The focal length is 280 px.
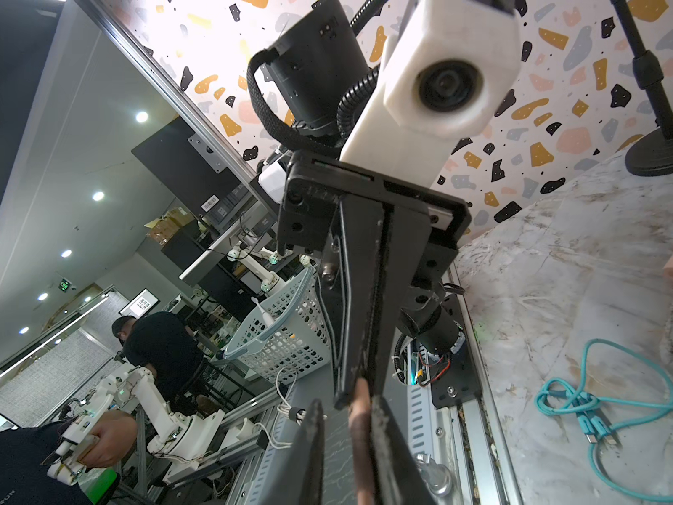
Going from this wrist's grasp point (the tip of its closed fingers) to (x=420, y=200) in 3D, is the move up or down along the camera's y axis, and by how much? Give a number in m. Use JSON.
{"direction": "up", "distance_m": 0.074}

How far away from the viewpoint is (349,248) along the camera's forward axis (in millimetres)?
118

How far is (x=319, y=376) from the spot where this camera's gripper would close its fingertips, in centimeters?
61.7

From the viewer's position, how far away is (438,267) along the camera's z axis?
164 mm

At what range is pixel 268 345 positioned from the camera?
68.2 cm

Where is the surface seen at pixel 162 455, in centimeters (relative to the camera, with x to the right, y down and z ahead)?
(-46.0, 50.1, 77.6)

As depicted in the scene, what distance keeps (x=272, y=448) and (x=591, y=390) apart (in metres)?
0.59

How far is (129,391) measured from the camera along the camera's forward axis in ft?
2.51

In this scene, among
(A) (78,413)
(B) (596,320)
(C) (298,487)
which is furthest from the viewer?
(A) (78,413)

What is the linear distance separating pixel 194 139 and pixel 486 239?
80.8 cm

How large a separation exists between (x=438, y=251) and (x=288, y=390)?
689 mm

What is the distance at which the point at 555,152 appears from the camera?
0.57 metres

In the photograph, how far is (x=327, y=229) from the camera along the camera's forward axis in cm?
15.3

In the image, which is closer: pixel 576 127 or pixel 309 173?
pixel 309 173

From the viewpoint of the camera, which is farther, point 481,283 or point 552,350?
point 481,283

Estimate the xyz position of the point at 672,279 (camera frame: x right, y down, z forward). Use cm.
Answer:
(36.8, 2.7, 29.3)

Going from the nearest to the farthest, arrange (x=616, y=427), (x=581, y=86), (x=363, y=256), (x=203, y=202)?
(x=363, y=256), (x=616, y=427), (x=581, y=86), (x=203, y=202)

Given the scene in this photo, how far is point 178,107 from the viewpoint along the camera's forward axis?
684 millimetres

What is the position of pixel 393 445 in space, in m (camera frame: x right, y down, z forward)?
(0.015, 0.046, 0.073)

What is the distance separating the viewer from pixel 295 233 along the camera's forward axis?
0.520ft

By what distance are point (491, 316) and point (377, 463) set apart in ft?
1.43

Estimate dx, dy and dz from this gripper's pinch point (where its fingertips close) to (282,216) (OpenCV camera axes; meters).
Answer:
(-0.033, -0.068, 0.056)

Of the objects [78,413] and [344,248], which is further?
[78,413]

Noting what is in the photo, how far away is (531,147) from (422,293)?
0.59m

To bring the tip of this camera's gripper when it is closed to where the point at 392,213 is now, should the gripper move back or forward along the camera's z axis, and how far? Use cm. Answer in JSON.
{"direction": "forward", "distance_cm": 3.5}

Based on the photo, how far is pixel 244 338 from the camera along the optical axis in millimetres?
817

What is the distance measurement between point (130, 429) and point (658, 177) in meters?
1.30
